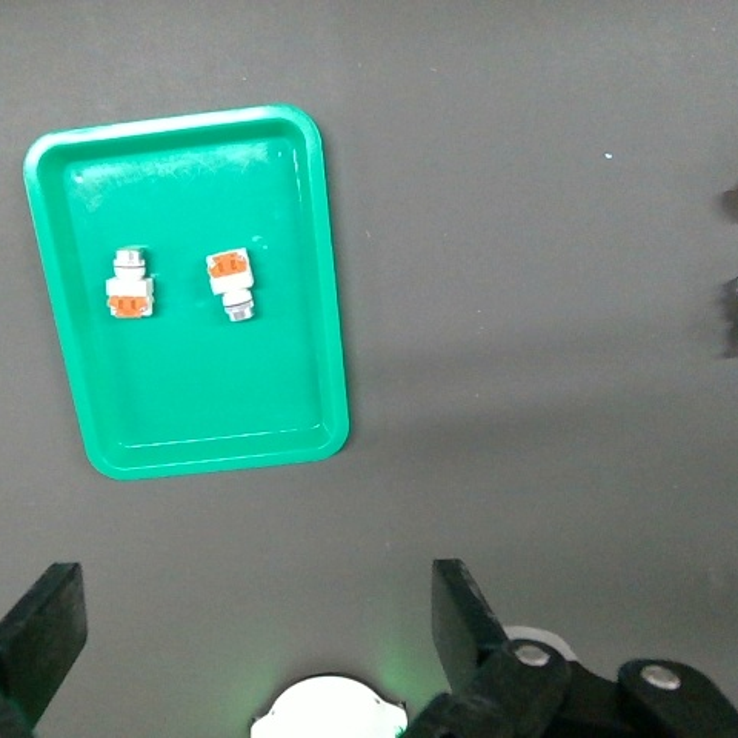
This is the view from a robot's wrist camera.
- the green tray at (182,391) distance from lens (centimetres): 60.4
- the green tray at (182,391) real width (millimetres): 263
